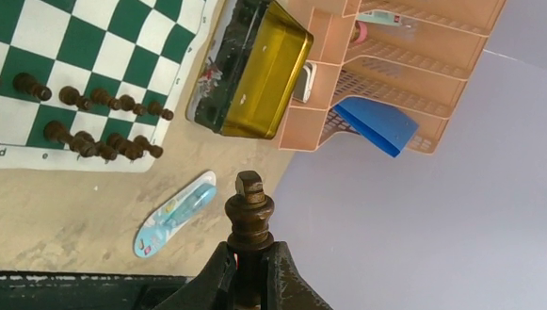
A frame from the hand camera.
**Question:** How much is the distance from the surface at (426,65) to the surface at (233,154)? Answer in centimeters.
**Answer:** approx. 42.3 centimeters

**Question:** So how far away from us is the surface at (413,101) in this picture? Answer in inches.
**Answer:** approx. 33.3 inches

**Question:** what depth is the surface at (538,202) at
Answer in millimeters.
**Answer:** approx. 821 millimeters

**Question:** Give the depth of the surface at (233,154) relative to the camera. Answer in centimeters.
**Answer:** approx. 67.1 centimeters

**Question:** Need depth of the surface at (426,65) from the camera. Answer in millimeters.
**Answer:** approx. 796 millimeters

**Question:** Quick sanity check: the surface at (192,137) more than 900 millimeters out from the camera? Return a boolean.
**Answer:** false

